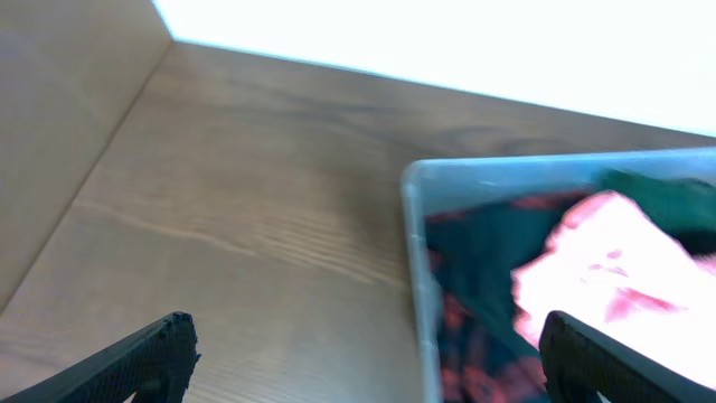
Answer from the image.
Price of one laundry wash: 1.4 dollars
Between point (661,137) and the spot located at (56,124), which is further from where the shot was taken? Reply in plain English.
Point (661,137) sits farther back.
How far from the spot located at (56,124) is point (443,174) in millimetres? Reply in plain English.
Approximately 522 millimeters.
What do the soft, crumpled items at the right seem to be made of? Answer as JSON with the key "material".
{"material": "fabric"}
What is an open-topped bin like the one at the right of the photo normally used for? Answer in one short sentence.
It is normally used for holding and storing things.
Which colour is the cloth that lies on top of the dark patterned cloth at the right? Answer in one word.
Pink
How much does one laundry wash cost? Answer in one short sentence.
One laundry wash costs 1.4 dollars.
